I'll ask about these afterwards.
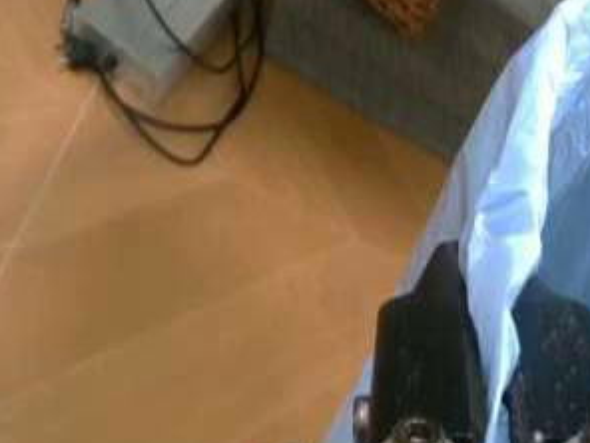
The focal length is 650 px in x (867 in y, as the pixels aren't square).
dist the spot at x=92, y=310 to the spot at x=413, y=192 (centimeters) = 50.5
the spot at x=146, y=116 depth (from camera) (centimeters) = 96.6
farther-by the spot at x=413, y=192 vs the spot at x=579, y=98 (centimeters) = 92.3
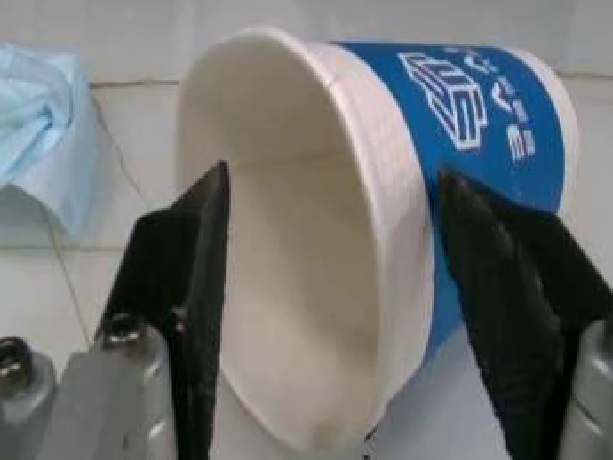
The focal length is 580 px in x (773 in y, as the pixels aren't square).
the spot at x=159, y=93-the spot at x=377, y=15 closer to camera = spot at x=159, y=93
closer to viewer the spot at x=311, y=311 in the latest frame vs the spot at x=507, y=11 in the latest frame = spot at x=311, y=311 in the latest frame
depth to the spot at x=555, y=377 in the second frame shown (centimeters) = 8.8
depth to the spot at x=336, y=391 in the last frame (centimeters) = 16.0
